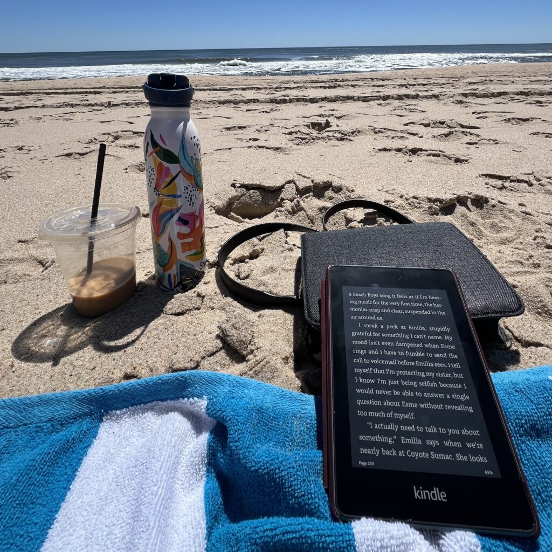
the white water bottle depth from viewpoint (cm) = 51.6
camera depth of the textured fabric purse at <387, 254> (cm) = 53.5
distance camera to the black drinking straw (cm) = 50.4
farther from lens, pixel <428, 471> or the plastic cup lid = plastic cup lid
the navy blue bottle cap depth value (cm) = 47.7
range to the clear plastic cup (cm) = 53.6
